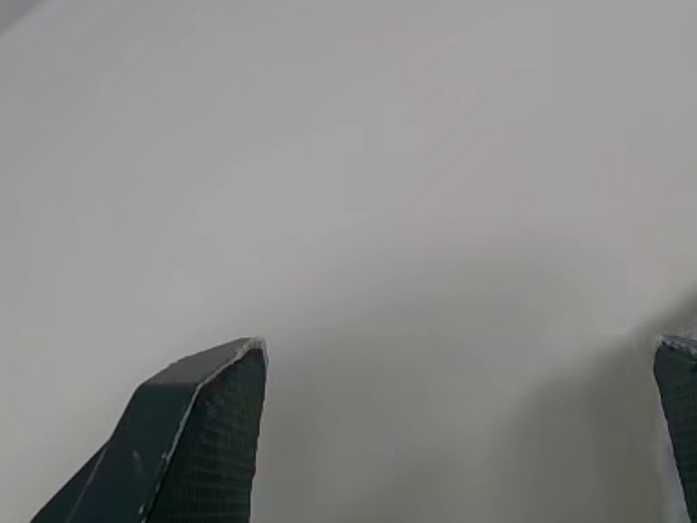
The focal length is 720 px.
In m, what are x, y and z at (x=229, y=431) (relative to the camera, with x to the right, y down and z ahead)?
(-0.014, 0.020, 0.085)

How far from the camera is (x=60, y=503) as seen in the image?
65 millimetres

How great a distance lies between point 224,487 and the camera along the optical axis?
3.13 inches

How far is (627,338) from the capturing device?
121 millimetres

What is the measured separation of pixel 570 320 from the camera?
12.8 centimetres

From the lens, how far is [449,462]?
119mm

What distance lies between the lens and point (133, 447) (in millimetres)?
69

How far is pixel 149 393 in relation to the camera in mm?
77

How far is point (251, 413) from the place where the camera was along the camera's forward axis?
95 mm

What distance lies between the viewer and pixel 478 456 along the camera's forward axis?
118mm

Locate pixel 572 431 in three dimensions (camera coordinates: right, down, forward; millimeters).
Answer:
(37, 28, 114)

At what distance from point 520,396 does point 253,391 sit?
0.050 meters

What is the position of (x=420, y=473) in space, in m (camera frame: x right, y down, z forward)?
(0.012, 0.036, 0.118)
